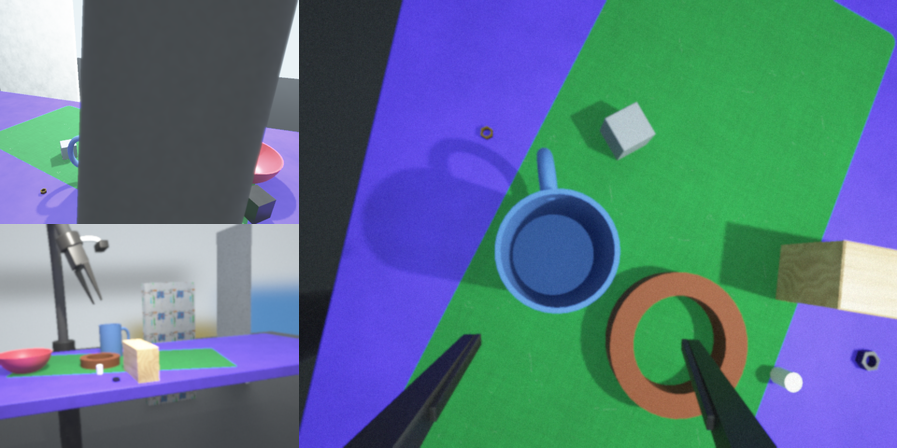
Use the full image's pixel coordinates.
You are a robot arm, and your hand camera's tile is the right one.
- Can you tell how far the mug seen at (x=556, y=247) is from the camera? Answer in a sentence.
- The mug seen at (x=556, y=247) lies at roughly 12.8in from the camera.
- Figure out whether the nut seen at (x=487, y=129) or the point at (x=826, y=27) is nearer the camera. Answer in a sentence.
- From the camera's viewpoint, the closer of the point at (x=826, y=27) and the nut seen at (x=487, y=129) is the nut seen at (x=487, y=129).
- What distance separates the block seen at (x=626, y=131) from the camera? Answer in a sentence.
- The block seen at (x=626, y=131) sits 12.5in from the camera.
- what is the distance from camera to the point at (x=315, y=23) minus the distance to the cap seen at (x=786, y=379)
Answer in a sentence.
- From the camera, the point at (x=315, y=23) is more distant than the cap seen at (x=786, y=379) by 26.8in.
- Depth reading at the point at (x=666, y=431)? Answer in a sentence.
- The distance between the lens and the point at (x=666, y=431) is 12.9in.
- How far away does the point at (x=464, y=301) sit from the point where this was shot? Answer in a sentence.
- The distance from the camera to the point at (x=464, y=301) is 12.4in.
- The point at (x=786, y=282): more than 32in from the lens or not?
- No.
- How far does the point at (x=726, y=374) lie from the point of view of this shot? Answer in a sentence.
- Seen from the camera, the point at (x=726, y=374) lies at a depth of 12.4in.
